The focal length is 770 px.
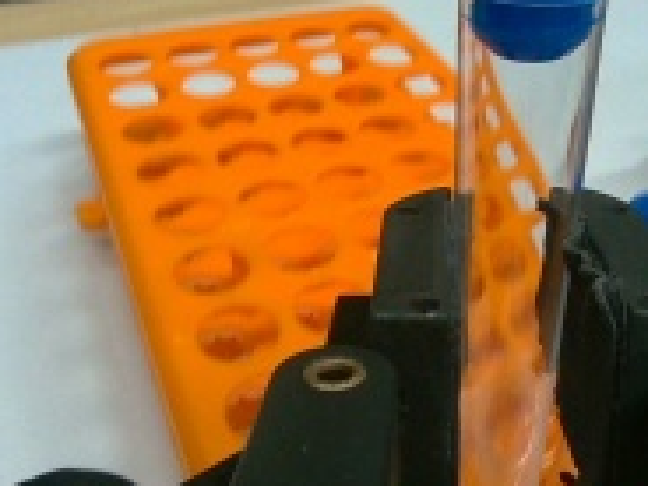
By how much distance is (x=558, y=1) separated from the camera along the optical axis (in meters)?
0.061

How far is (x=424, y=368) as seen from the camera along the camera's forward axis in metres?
0.079

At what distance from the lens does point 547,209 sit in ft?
0.244

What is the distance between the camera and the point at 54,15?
44.8 cm

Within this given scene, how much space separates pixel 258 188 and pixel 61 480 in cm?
15.7

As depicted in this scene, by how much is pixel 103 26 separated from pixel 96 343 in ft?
0.829

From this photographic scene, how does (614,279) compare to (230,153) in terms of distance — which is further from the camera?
(230,153)

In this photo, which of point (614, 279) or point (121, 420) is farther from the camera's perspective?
point (121, 420)

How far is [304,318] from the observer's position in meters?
0.181

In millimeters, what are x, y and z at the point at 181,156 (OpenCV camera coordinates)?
(-40, -25, 230)

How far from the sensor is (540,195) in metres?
0.073

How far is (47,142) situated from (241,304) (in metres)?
0.172

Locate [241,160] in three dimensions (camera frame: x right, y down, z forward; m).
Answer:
(-0.024, -0.025, 0.233)

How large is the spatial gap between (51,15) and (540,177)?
1.409 ft

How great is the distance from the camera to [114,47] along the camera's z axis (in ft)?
0.918

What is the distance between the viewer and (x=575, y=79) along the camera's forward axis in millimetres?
67

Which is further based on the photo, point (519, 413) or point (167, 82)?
point (167, 82)
